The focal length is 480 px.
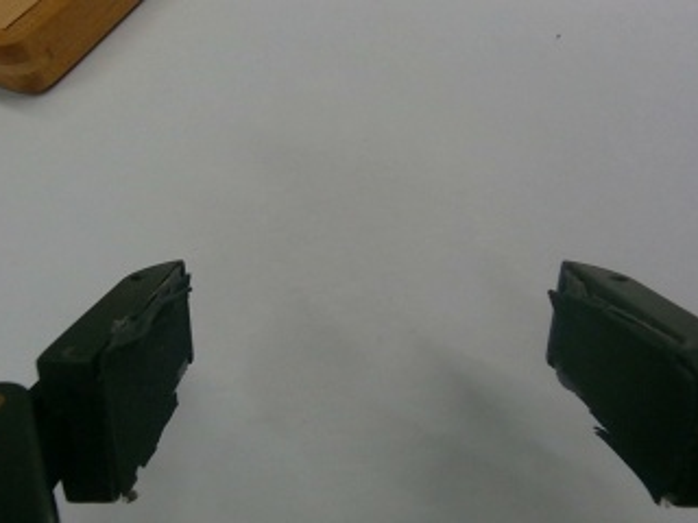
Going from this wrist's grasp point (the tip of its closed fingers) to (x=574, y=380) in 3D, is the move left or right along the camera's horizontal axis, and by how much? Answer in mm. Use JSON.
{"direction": "right", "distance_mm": 37}

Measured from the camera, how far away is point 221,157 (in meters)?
0.158

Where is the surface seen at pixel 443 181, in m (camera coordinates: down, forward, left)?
(-0.026, 0.159, -0.031)

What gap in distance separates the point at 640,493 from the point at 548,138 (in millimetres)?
115

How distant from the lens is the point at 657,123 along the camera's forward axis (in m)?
0.180

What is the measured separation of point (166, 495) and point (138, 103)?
13.2 centimetres

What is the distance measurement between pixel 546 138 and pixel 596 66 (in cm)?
5.1

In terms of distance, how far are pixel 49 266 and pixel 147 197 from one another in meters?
0.035

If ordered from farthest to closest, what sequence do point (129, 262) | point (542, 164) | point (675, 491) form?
point (542, 164) > point (129, 262) > point (675, 491)

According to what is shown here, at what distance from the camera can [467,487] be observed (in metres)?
0.112

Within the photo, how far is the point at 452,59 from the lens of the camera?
19.1 centimetres

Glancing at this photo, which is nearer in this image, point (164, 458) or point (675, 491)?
point (675, 491)

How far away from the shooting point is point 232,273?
0.447 feet

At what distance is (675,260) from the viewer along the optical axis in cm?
14.9

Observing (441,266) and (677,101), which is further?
(677,101)

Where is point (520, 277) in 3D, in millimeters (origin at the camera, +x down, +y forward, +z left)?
(5, 142, -50)

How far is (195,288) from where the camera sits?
133 millimetres

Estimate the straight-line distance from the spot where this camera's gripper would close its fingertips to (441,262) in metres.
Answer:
0.039

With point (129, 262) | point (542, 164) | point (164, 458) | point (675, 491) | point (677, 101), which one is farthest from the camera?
point (677, 101)

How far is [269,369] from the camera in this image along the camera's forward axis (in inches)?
4.84

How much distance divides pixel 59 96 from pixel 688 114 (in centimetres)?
23.5

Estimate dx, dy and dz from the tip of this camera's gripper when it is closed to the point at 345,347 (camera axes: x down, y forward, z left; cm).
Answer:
(1.7, 1.5, 0.5)

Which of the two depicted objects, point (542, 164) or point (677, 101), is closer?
point (542, 164)

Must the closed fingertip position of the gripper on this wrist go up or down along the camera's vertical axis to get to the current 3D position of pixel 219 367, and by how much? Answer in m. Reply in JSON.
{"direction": "down", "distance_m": 0.021}

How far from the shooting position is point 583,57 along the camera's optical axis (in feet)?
0.647

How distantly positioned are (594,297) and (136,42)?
7.44 inches

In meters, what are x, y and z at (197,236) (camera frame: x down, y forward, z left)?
(-0.008, 0.142, 0.046)
